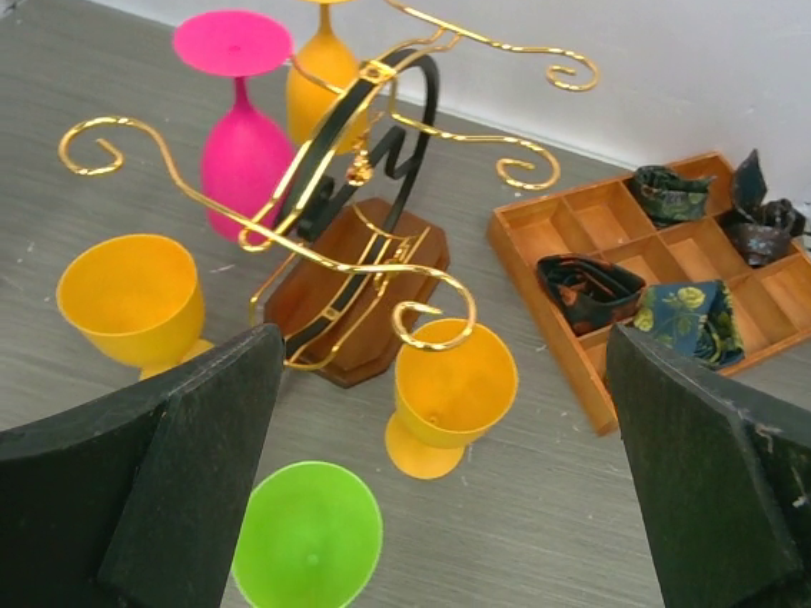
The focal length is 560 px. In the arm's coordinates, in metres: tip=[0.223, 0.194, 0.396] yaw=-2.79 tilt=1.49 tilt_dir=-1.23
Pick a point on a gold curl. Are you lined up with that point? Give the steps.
Gold curl: at (226, 211)
Where the gripper would land, going straight down: (378, 559)
Offset right in the picture ~ -0.103 m
Offset up in the picture ~ 0.131 m
Picture right, in the arm's axes = (cos(yaw), sin(yaw)) = (cos(-2.79), sin(-2.79)) = (-0.939, -0.344)
Picture up, in the arm's axes = (-sin(yaw), cos(yaw)) = (0.344, -0.939)
Move = offset right * picture right + offset up * picture up = -0.103 * (-0.939, -0.344) + 0.131 * (0.344, -0.939) = (0.142, -0.088) m
Target = tip + move = (0.223, 0.194) + (0.142, -0.088) = (0.365, 0.106) m
Distance to move = sqrt(0.142**2 + (-0.088)**2) = 0.167 m
Lined up (within 0.02 m)? 0.167 >= 0.02, so no
